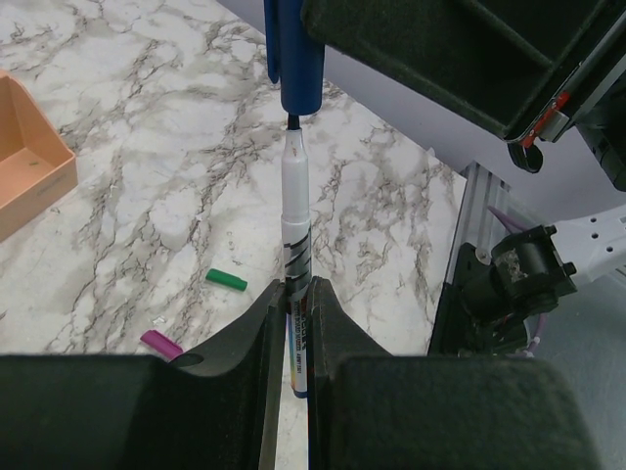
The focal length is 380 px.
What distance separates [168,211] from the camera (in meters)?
0.407

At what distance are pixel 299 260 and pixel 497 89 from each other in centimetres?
8.3

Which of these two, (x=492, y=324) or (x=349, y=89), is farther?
(x=349, y=89)

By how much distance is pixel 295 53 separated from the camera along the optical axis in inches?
3.47

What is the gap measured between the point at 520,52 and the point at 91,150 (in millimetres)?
421

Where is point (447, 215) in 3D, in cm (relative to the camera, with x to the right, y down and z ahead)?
(20.8, -3.9, 60.9)

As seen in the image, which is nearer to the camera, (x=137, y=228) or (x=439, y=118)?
(x=137, y=228)

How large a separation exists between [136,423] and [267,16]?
0.087 metres

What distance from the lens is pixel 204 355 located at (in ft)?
0.252

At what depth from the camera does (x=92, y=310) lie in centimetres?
32.9

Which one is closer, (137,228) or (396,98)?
(137,228)

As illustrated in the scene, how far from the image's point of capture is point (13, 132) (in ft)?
1.143

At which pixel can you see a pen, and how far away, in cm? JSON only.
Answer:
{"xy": [295, 215], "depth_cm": 12.5}

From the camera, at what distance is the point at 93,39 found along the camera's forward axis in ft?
1.578

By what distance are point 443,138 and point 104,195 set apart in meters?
0.563

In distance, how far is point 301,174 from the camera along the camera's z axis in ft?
0.383

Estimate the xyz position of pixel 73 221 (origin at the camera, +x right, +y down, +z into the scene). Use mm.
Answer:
(-230, -17, 360)

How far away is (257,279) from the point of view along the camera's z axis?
16.21 inches
